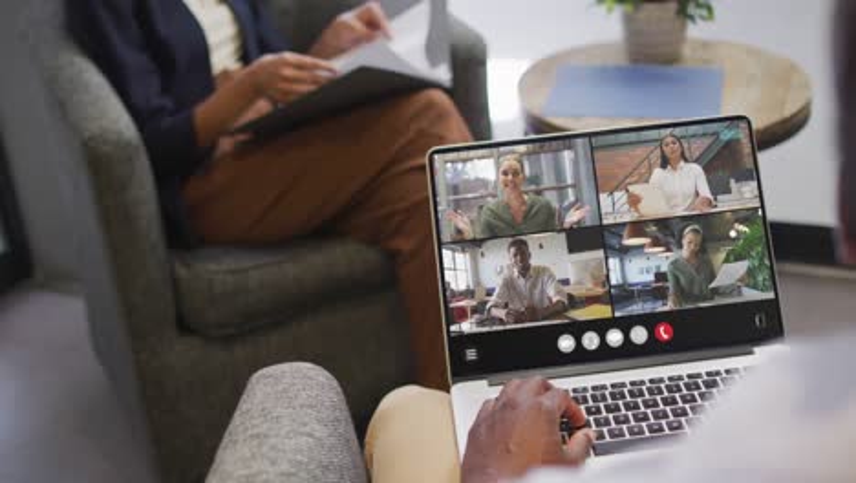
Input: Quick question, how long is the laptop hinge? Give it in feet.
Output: 1.0 feet
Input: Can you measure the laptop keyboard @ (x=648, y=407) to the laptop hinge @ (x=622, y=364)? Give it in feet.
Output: 0.3 feet
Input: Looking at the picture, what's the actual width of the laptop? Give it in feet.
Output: 1.2 feet
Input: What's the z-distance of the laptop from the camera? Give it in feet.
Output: 5.8 feet
